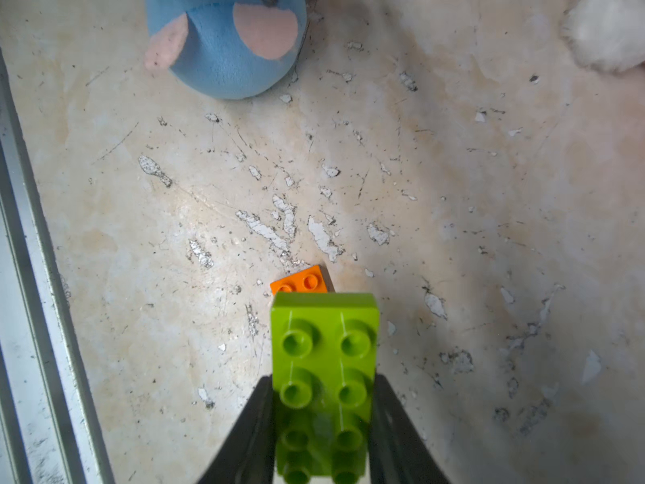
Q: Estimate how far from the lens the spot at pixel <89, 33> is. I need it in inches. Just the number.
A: 7.3
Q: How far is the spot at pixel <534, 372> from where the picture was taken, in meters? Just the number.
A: 0.174
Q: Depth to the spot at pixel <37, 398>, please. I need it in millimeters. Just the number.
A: 168
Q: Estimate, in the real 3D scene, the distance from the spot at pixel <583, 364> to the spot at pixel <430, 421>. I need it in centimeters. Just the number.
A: 10.0
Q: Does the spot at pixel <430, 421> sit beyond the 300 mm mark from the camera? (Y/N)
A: N
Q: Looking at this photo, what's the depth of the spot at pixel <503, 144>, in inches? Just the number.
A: 7.2
